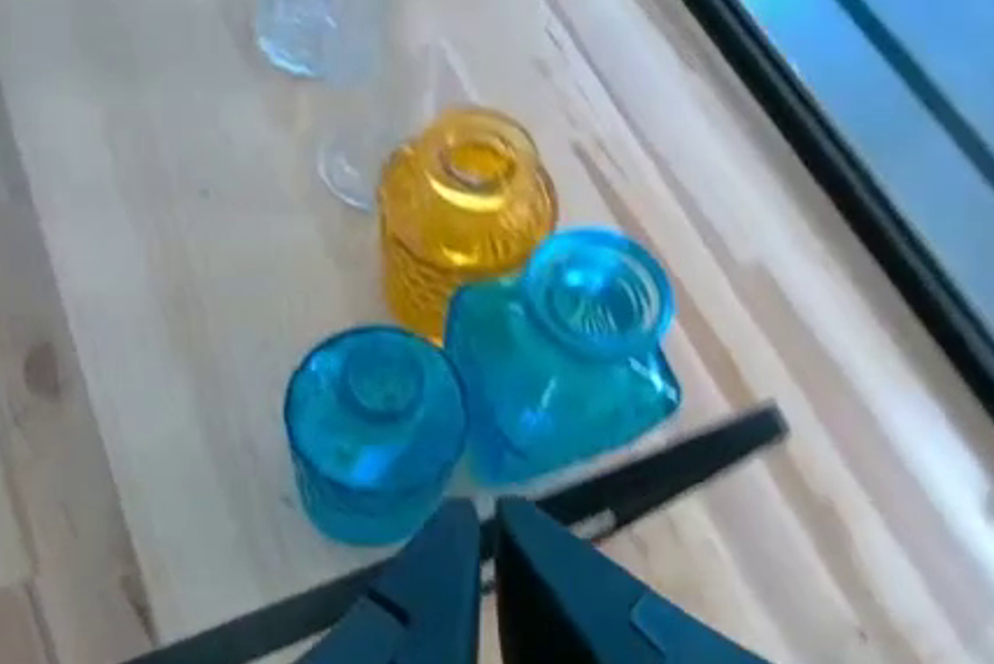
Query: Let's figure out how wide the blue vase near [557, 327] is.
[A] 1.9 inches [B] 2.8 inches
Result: B
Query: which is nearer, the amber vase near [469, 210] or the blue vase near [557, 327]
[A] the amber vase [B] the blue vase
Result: B
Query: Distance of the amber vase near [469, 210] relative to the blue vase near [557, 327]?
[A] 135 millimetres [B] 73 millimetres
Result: B
